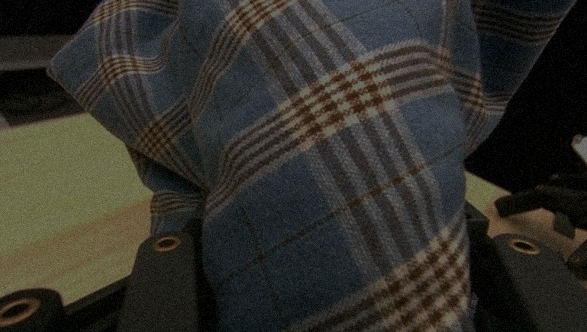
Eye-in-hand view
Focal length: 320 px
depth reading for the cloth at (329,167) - 57 mm.
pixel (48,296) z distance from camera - 62 mm.
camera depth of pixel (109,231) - 258 mm.
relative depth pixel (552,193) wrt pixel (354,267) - 270 mm.
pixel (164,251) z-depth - 72 mm.
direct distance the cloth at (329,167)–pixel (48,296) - 61 mm.
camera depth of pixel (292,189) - 58 mm.
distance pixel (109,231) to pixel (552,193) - 428 mm.
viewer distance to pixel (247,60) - 70 mm.
